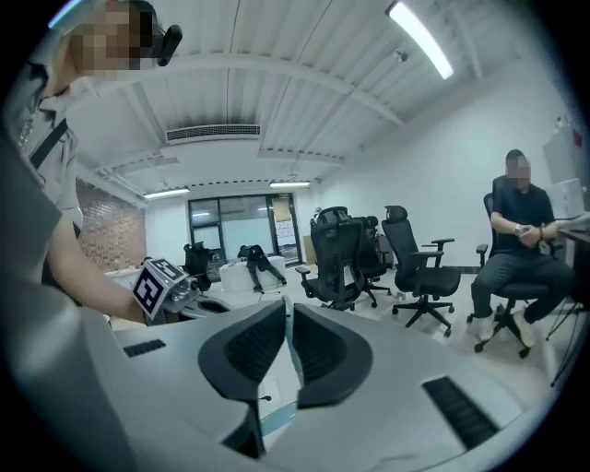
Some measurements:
The estimated depth of the surface at (302, 291) from the camera is 2.35 meters.
The surface at (253, 153) and the surface at (400, 133) sit about 2.79 meters from each other.
A string stretched from the surface at (302, 291) to the surface at (381, 252) would measure 1.43 meters.
From the viewpoint of this photo, the surface at (400, 133) is 1.88 meters away.
In this image, the depth of the surface at (332, 170) is roughly 3.85 meters.
